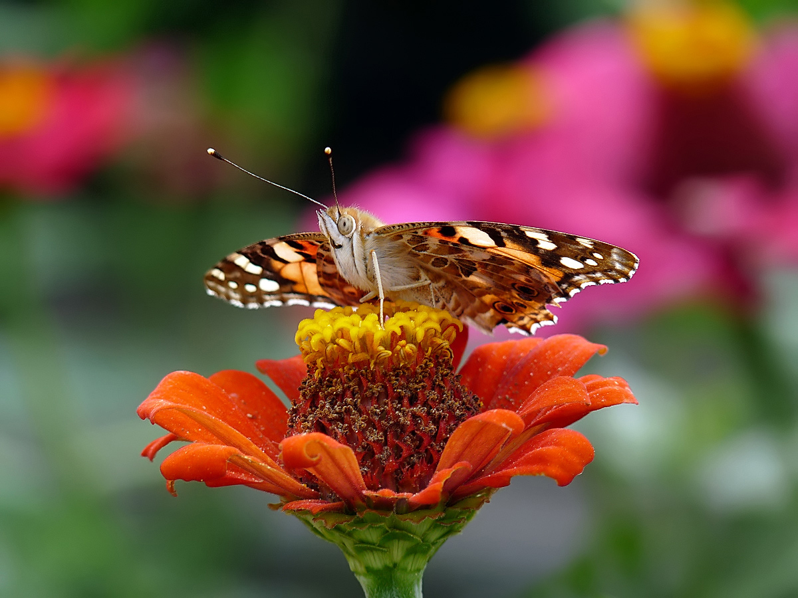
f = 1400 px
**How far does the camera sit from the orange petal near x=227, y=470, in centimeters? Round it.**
15 cm.

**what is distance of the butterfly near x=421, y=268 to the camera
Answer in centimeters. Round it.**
17 cm.

